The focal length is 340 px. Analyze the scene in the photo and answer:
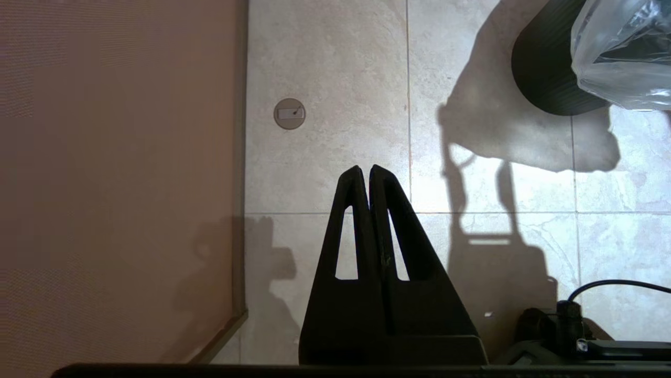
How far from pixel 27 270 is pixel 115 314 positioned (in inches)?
3.97

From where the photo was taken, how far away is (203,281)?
473mm

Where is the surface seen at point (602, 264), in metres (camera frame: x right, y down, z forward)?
(0.492, 0.130, 0.603)

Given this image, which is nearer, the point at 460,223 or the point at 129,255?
the point at 129,255

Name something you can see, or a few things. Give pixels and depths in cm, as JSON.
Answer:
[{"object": "bin", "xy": [544, 74], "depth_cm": 54.6}, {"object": "bag", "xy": [623, 52], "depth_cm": 39.5}]

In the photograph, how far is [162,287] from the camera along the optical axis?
37.6cm

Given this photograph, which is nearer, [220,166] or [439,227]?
[220,166]

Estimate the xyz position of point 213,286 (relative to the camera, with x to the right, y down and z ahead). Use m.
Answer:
(-0.176, 0.141, 0.507)

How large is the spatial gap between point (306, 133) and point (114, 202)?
37.9cm

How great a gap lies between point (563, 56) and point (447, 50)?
0.203 metres

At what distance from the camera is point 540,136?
0.621 m

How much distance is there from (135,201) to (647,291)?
0.832 metres

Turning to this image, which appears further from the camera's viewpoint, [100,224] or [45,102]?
[100,224]

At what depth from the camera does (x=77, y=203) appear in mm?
260

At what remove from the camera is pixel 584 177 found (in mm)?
614

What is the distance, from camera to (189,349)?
1.455 ft

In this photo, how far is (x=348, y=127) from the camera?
2.062 feet

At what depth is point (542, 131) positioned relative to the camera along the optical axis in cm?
62.2
